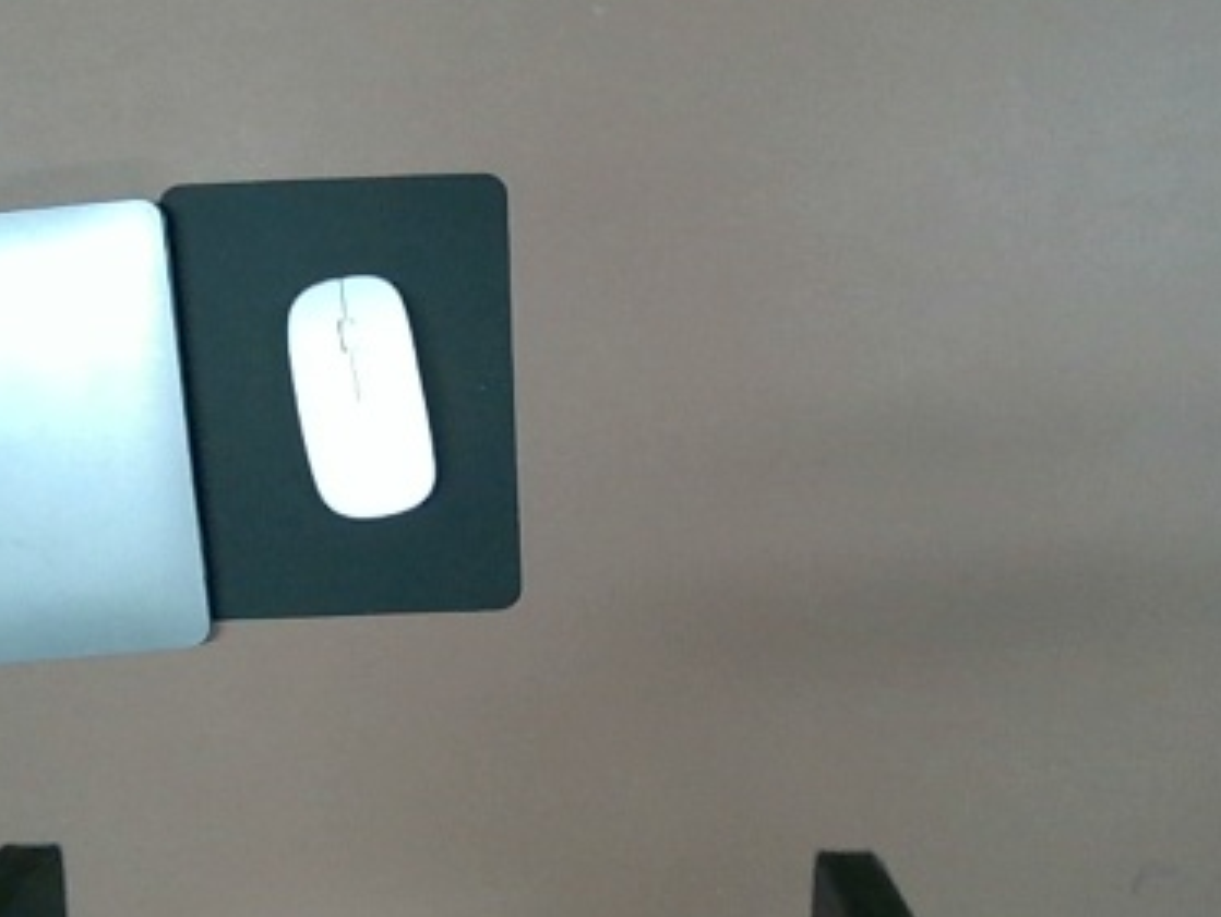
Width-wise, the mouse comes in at 5.6 cm.
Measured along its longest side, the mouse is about 11.2 cm.
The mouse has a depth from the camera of 58.8 cm.
